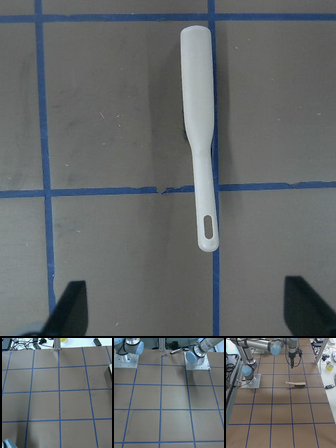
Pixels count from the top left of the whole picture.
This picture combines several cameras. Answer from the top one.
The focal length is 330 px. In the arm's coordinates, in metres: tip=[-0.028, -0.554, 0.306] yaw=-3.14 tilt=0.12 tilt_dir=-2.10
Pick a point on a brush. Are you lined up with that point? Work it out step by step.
Brush: at (200, 154)
Where the gripper would land: (156, 210)
Offset right in the picture: about 0.054 m
Offset up in the picture: about 0.075 m
Picture right, in the arm's axes = (cos(yaw), sin(yaw)) = (cos(-3.14), sin(-3.14)) = (-1.000, -0.002)
Picture up, in the arm's axes = (-sin(yaw), cos(yaw)) = (0.002, -1.000)
Move = offset right * picture right + offset up * picture up = 0.054 * (-1.000, -0.002) + 0.075 * (0.002, -1.000) = (-0.054, -0.075) m
Target = tip + move = (-0.028, -0.554) + (-0.054, -0.075) = (-0.082, -0.629) m
Length of the move = sqrt((-0.054)^2 + (-0.075)^2) = 0.092 m
Lined up (within 0.02 m)? 0.092 >= 0.02, so no
